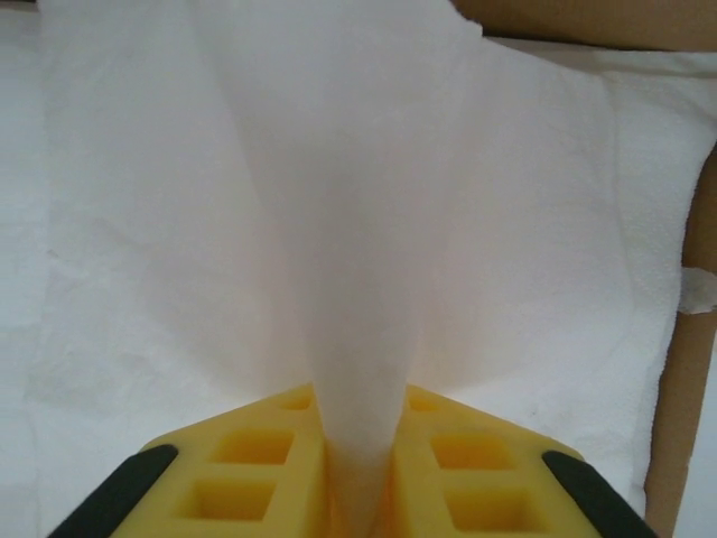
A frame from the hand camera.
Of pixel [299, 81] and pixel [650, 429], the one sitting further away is pixel [650, 429].
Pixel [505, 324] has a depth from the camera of 4.7 inches.
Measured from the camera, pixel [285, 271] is 4.5 inches away.
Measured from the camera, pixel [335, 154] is 4.1 inches away.
